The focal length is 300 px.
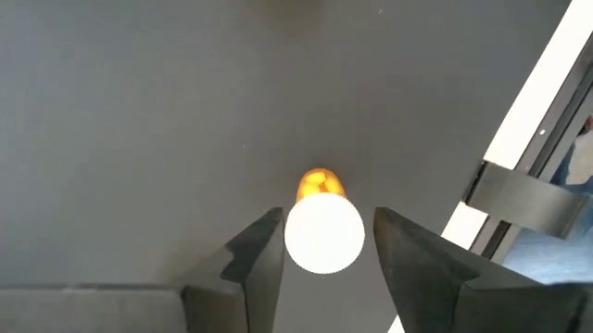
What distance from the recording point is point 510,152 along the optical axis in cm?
14.8

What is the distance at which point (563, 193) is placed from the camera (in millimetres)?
146

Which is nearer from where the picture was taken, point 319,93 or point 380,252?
point 380,252

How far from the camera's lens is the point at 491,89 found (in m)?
0.14

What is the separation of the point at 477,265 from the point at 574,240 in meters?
0.15

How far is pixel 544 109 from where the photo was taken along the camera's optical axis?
0.14 metres

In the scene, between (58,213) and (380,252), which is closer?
(380,252)

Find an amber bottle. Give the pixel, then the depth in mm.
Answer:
(322, 227), 94 mm

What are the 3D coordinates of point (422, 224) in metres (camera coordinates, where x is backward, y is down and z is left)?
(-0.156, 0.029, -0.064)

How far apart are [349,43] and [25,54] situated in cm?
16.0

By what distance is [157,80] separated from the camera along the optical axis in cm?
14.7

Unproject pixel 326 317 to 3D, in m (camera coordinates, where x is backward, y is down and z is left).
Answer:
(-0.168, 0.084, -0.016)

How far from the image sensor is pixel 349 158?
15.1 cm

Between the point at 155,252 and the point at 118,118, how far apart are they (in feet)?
0.24

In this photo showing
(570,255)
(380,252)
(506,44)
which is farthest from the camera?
(570,255)

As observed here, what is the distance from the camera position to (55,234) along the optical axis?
164 millimetres

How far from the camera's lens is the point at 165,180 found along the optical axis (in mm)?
157

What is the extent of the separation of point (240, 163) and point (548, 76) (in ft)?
0.51
